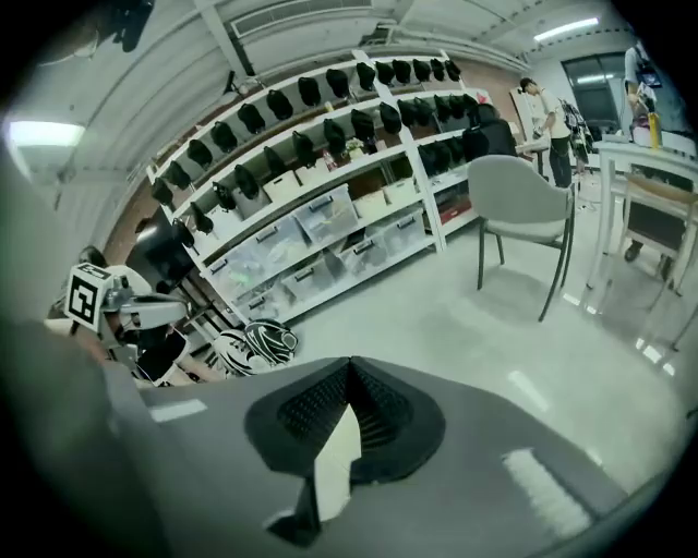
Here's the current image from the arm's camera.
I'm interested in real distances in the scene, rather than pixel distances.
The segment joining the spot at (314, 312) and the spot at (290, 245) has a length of 746mm.
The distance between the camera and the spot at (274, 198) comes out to 1065mm.
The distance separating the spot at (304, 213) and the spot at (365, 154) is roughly 677mm.
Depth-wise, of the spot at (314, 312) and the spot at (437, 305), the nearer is the spot at (437, 305).
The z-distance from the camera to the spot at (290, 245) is 1186mm.
